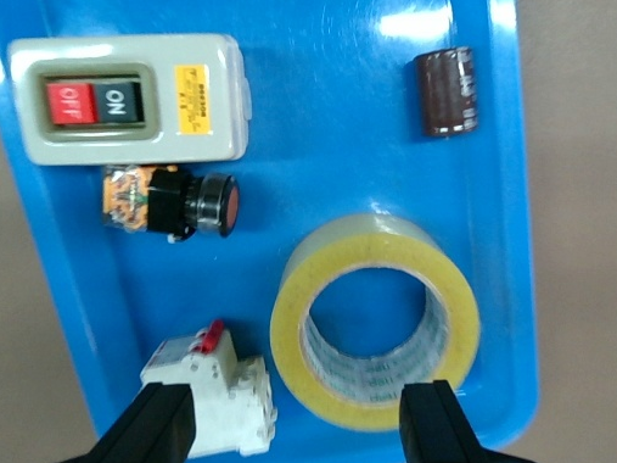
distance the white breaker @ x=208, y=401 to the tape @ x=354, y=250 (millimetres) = 124
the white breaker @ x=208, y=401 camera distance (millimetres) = 271
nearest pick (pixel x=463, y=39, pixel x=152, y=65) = pixel x=152, y=65
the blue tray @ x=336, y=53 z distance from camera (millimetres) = 257
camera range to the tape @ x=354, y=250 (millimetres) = 235
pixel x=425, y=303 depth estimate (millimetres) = 292
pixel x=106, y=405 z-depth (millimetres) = 279
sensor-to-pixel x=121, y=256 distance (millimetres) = 289
